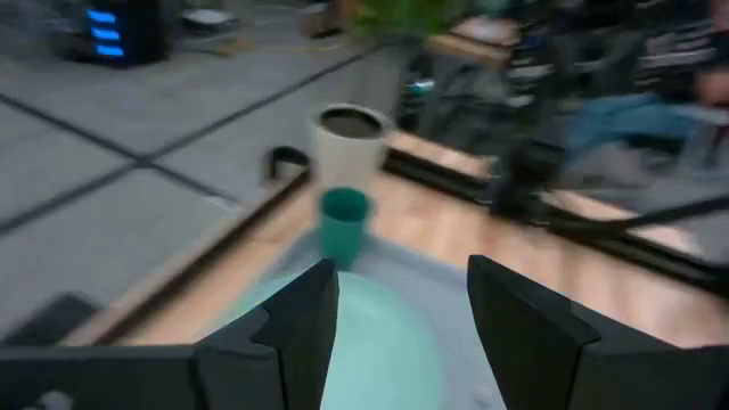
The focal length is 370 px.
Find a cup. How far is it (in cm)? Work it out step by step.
Location: (345, 204)
Endpoints: (319, 227), (365, 229)
Apparent size = sqrt((365 - 319)^2 + (229 - 227)^2) = 46 px
Actual size: about 5.9 cm
Depth = focal length * actual size / apparent size = 370 * 5.9 / 46 = 47.5 cm
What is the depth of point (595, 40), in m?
0.40
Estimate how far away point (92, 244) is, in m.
1.57
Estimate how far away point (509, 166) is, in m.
0.66
